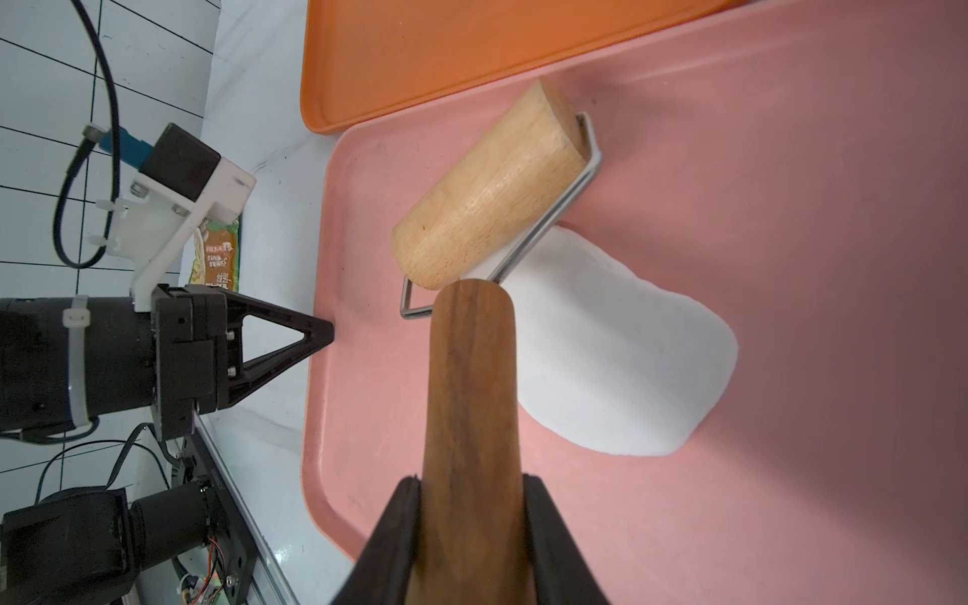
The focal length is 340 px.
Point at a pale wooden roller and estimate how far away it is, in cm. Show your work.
Location: (492, 183)
Edges: (411, 280), (574, 112)
Span in the image = sqrt((574 - 411)**2 + (280 - 112)**2) = 234 px
Physical span ~ 9.8 cm
Depth = focal length * physical span / span in the image = 340 * 9.8 / 234 = 14.2 cm
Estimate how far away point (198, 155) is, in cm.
17.9
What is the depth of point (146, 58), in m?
0.441
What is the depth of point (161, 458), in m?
0.450
